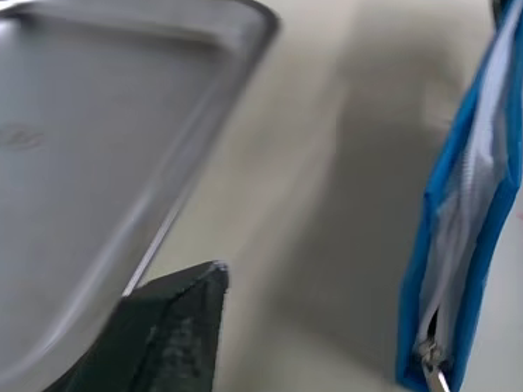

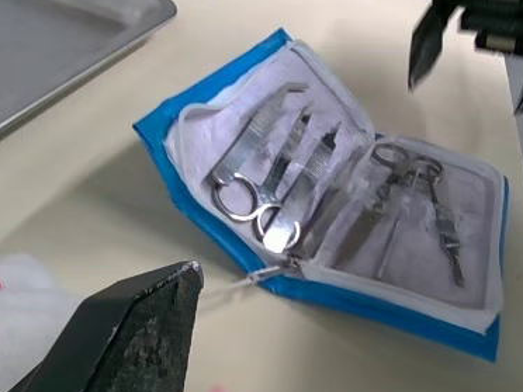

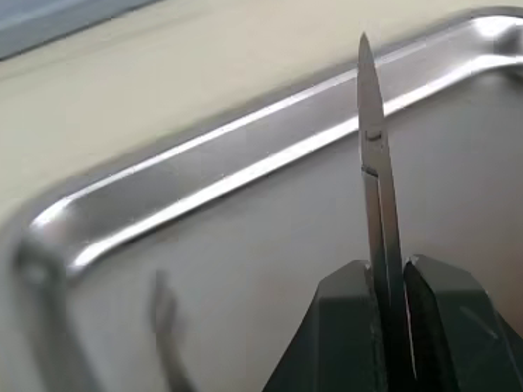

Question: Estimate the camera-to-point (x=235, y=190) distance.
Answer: 0.267 metres.

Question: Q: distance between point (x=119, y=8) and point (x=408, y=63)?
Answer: 0.188 metres.

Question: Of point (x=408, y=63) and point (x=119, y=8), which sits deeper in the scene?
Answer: Point (x=119, y=8).

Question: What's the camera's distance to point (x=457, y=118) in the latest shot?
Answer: 0.287 metres.

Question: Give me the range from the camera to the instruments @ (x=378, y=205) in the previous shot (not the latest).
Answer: 0.285 metres.

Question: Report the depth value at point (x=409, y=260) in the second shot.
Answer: 0.252 metres.

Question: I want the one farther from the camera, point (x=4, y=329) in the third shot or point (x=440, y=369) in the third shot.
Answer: Point (x=4, y=329) in the third shot.

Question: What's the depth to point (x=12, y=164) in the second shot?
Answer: 0.266 metres.

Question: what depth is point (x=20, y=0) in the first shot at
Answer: 0.390 metres.

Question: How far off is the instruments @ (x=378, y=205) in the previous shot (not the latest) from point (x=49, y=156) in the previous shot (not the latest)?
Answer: 0.161 metres.

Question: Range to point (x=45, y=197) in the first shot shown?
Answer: 0.244 metres.

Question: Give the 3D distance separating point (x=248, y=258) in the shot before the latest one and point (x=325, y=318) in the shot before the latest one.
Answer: 0.040 metres.

